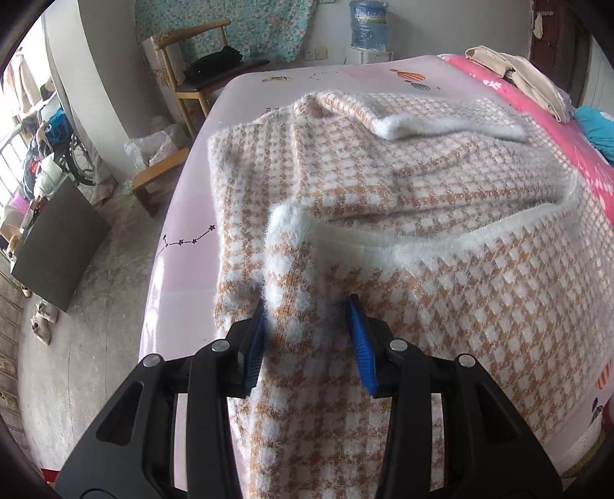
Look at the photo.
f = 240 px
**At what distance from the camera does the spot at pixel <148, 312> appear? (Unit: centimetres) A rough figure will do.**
15

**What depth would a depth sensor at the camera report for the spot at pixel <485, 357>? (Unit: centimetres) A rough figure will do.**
9

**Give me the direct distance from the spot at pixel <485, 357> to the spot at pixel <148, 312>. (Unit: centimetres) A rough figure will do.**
23

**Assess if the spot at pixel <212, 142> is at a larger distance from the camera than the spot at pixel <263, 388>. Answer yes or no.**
yes

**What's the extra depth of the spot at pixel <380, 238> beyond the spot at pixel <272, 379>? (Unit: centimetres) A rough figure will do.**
4

